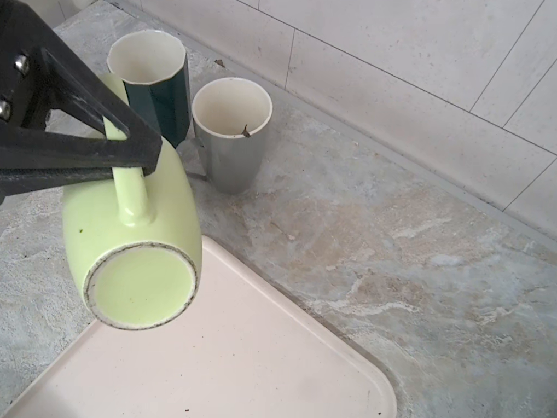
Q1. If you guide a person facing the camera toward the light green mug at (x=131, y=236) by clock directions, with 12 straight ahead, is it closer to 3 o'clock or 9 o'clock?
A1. 3 o'clock.

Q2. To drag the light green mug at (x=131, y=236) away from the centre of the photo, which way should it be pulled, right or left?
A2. Left.

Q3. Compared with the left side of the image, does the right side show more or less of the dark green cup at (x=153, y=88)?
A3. Less.

